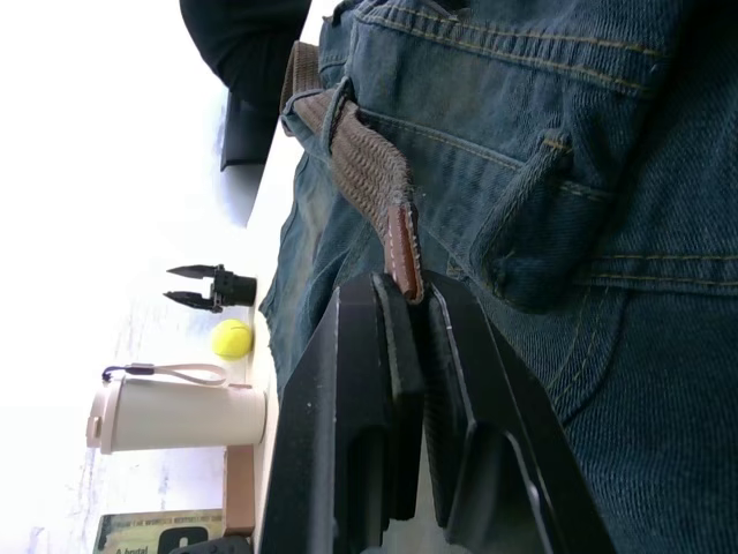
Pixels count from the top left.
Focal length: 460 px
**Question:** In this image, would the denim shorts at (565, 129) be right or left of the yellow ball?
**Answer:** right

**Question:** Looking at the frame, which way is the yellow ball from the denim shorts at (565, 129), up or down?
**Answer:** down

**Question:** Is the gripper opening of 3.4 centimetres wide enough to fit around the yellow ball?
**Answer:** nope

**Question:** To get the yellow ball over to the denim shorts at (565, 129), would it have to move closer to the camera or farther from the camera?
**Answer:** closer

